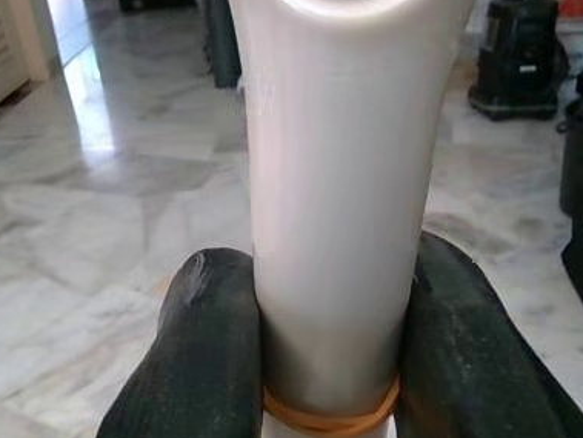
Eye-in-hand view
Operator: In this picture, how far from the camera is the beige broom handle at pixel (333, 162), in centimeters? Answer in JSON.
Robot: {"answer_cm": 6.6}
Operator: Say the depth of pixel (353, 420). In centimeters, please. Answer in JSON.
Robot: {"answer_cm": 8.5}
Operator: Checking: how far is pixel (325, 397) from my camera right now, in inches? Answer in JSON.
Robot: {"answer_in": 3.2}
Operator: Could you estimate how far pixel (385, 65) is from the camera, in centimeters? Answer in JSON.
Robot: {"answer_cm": 6.1}
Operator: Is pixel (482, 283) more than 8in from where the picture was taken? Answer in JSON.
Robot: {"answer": false}
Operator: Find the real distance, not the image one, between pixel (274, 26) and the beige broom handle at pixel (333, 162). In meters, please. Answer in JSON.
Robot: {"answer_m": 0.015}
